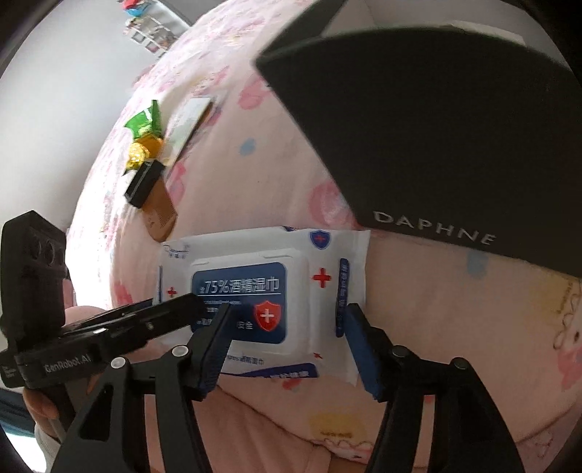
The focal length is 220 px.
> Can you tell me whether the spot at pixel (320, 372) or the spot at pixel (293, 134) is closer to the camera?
Pretty sure it's the spot at pixel (320, 372).
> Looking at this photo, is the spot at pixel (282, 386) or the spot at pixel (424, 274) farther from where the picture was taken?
It's the spot at pixel (282, 386).
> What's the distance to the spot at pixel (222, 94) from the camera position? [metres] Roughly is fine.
The depth is 0.24 m.
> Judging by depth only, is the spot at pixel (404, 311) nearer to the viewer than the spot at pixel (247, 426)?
yes
